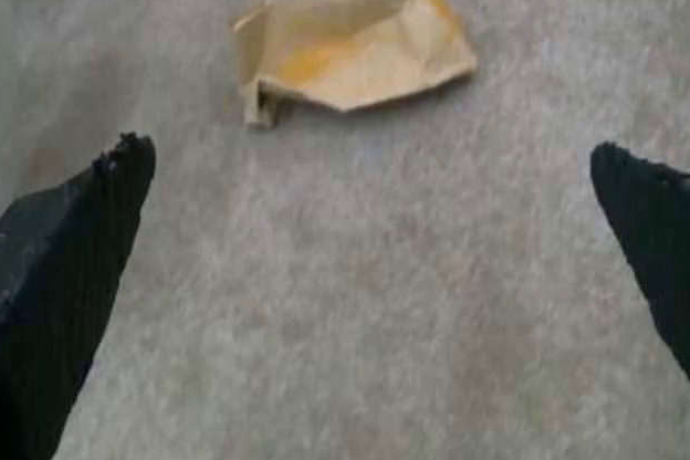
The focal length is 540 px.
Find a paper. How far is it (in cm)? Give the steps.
Pixel: (351, 48)
Endpoints: (238, 74), (458, 17)
Apparent size = √((458 − 238)² + (74 − 17)²) = 227 px
Actual size ≈ 16.2 cm
Depth = focal length × actual size ÷ apparent size = 540 × 16.2 ÷ 227 = 38.5 cm
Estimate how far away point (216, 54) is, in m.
0.503
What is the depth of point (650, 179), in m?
0.103
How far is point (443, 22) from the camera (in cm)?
35.8
